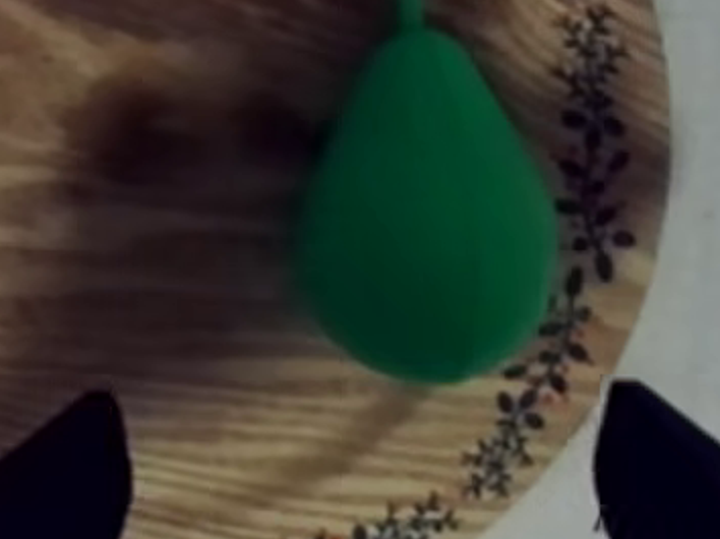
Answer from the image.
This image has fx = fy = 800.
(1) To grasp the pear located at (422, 220), what opening width is needed in cm? Tell me briefly.
Solution: 5.8 centimetres or so.
(2) Please tell me the depth of the pear located at (422, 220) as seen from the camera. (in cm) Answer in a sentence.
Solution: It's roughly 16.6 centimetres from the lens.
